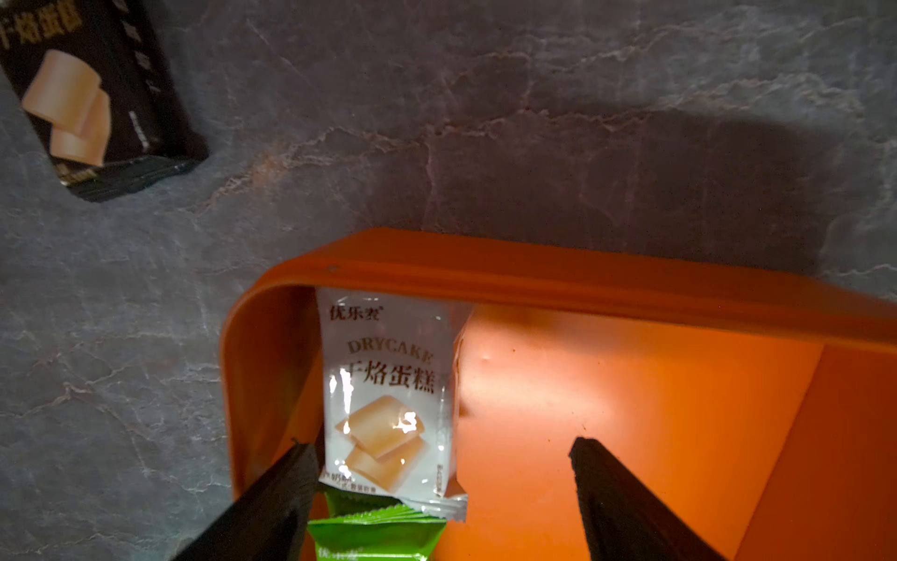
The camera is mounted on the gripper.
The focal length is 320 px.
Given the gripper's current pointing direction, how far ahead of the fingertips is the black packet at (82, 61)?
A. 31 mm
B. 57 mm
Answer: B
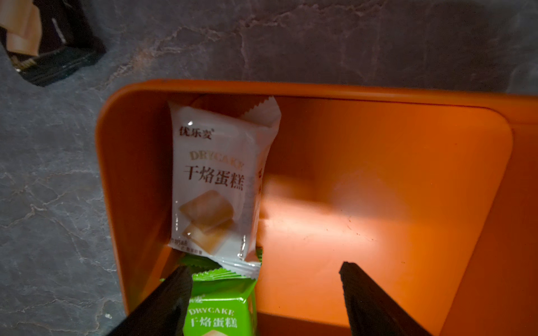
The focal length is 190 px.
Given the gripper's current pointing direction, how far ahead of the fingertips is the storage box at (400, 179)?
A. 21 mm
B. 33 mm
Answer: B
